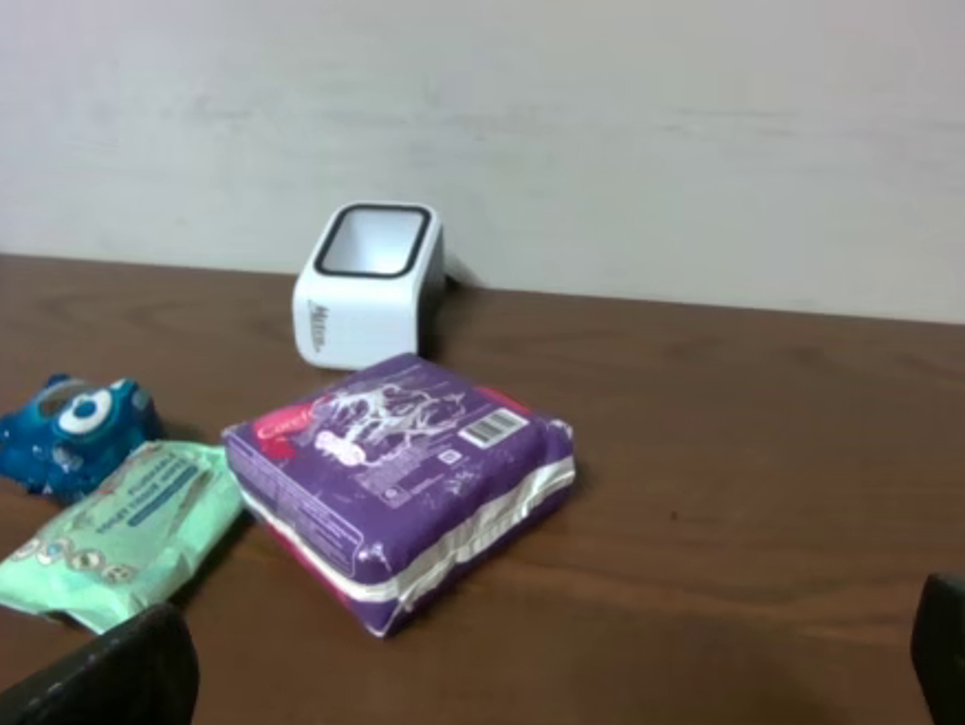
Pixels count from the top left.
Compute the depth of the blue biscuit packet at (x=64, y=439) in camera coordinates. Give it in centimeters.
34.2 cm
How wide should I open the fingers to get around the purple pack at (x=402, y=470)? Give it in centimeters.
11.8 cm
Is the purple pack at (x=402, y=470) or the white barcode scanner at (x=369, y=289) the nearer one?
the purple pack
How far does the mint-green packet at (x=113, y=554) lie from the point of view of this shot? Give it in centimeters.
30.5 cm
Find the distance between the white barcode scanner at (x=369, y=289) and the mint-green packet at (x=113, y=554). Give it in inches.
8.9 in
